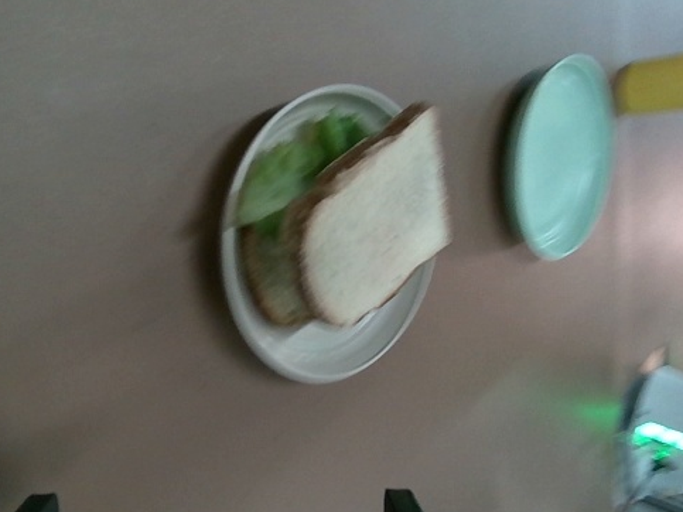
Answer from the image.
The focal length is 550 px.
Query: How far away does the sandwich at (x=369, y=221) sit from the point where this was shot?
[A] 34.2 cm [B] 15.7 cm [C] 74.6 cm [D] 7.2 cm
Result: A
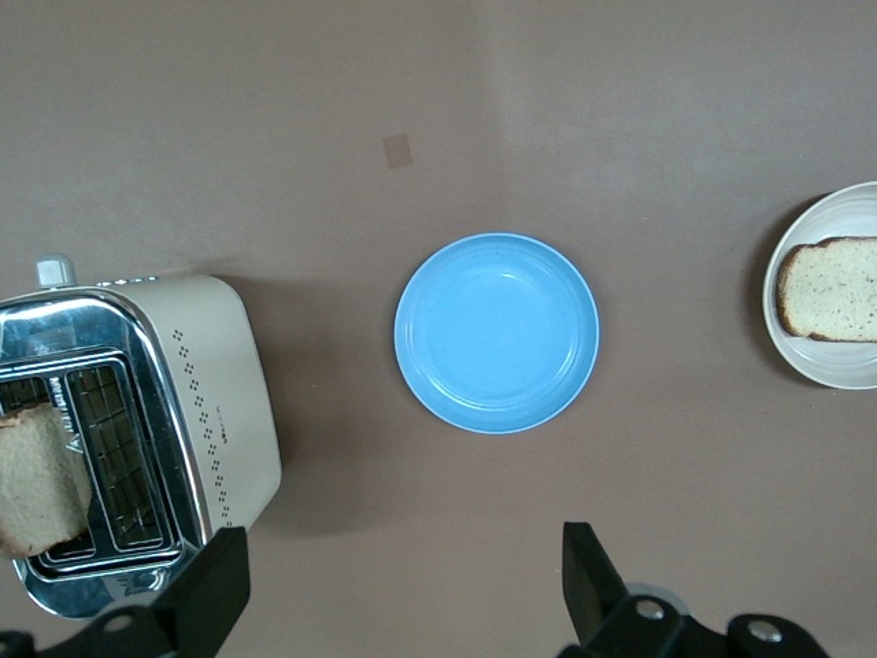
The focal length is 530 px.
Query: How far away does the round blue plate at (x=496, y=333) sit from the point where this was shot?
[A] 53.2 cm [B] 115.4 cm
Result: A
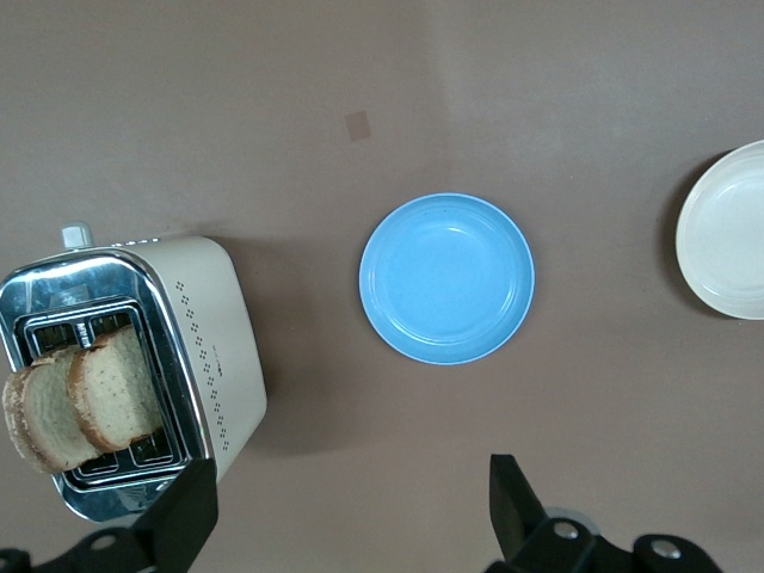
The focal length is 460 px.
Query: How far away does the cream toaster at (x=210, y=347) sit from the point where this was shot?
[A] 91.4 cm [B] 44.0 cm
Result: B
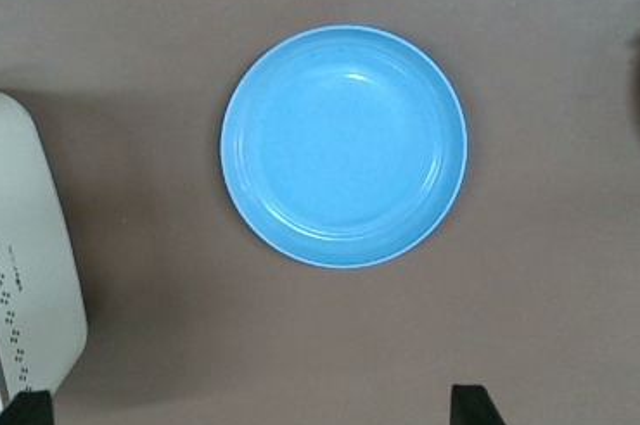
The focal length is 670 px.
Query: How far away does the cream toaster at (x=0, y=247) sit from the point where this was shot?
[A] 43.0 cm [B] 23.9 cm
Result: A
